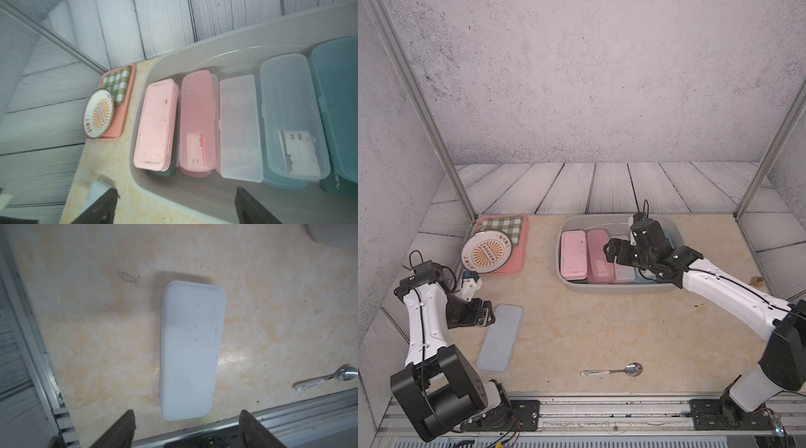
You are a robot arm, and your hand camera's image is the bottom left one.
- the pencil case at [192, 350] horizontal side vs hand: Right
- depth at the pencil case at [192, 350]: 186 millimetres
